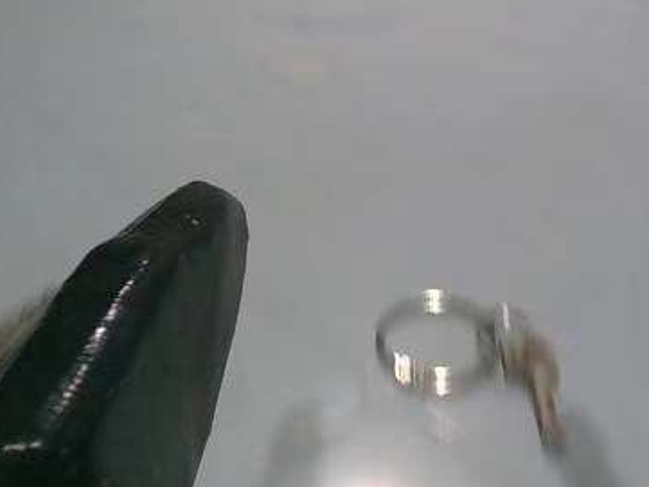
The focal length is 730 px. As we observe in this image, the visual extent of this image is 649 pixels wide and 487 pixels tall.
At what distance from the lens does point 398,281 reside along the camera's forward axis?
28.3 cm

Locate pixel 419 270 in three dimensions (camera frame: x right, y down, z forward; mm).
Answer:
(38, 11, 291)

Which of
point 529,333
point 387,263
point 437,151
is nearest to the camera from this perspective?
point 529,333

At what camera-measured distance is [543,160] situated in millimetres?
381

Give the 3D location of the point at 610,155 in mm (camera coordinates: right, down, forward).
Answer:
(158, -48, 386)

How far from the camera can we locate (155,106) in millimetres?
433

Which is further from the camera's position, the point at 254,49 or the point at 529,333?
the point at 254,49

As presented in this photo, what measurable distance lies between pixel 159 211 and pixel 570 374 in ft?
0.61

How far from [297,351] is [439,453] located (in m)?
0.06

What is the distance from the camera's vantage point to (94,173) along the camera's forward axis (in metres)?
0.36

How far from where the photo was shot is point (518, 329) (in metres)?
0.26

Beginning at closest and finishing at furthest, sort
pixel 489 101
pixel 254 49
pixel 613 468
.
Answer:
pixel 613 468 < pixel 489 101 < pixel 254 49

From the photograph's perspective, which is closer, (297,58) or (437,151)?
(437,151)

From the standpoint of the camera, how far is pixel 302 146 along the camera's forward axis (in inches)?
15.46

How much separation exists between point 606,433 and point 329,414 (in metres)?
0.08

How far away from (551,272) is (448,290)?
0.05 metres

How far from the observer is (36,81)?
0.46m

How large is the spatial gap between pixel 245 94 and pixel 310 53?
0.310ft

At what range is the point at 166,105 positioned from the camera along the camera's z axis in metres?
0.44

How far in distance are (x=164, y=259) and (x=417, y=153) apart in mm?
321

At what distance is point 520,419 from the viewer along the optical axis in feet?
0.73

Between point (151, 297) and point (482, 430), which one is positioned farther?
point (482, 430)

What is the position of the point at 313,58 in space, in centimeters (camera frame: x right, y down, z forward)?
(-0.8, -13.2, 51.3)
